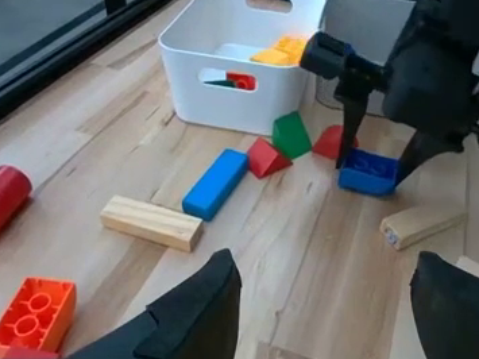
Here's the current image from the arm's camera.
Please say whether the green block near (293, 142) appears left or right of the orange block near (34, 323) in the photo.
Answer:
right
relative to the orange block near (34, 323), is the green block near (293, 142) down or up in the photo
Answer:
up
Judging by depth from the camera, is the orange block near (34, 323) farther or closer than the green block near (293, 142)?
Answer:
closer
